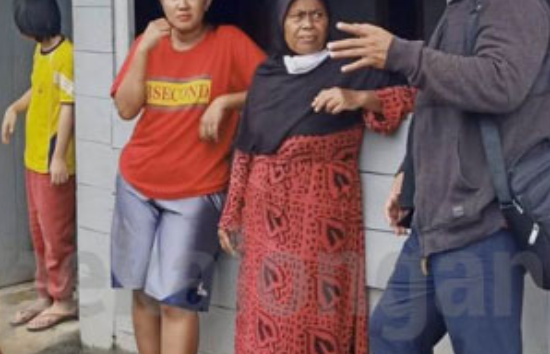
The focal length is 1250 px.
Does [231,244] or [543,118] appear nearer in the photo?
[543,118]

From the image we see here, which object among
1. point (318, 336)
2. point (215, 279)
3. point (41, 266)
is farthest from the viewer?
point (41, 266)

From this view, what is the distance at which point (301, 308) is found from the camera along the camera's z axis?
15.3 ft

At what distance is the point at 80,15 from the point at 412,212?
2.77 meters

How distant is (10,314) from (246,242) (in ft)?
8.14

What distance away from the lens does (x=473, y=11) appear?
12.1ft

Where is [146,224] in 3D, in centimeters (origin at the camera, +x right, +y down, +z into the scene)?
(-54, 20, 522)

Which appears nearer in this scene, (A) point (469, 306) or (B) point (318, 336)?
(A) point (469, 306)

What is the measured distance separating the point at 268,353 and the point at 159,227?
2.67 feet

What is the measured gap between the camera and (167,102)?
5.15 meters

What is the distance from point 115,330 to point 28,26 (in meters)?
1.64

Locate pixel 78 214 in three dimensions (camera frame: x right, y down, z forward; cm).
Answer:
(-101, 19, 639)

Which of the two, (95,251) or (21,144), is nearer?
(95,251)

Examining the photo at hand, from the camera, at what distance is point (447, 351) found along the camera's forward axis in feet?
15.0

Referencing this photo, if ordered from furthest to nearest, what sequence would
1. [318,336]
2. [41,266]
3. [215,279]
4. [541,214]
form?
1. [41,266]
2. [215,279]
3. [318,336]
4. [541,214]

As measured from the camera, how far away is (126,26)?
5.98m

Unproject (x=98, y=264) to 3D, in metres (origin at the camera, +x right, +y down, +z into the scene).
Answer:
(-0.88, 0.44, 6.24)

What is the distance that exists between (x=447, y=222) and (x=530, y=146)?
0.32 m

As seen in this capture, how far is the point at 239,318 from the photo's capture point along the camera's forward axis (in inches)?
194

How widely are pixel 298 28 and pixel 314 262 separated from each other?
86 cm

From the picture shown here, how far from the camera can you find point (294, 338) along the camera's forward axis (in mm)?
4687

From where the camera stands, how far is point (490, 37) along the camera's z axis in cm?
356

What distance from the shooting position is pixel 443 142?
3697 mm
